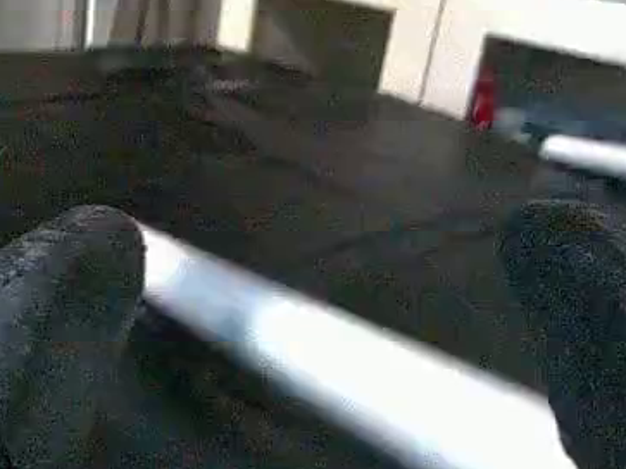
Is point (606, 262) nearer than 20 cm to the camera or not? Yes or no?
Yes
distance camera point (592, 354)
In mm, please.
Approximately 81 mm.
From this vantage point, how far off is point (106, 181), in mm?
Its depth is about 431 mm.
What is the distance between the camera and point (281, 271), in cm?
37.4 cm or so.
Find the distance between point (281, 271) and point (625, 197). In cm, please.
I get 36.7 cm.
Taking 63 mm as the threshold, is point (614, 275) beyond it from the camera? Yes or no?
Yes
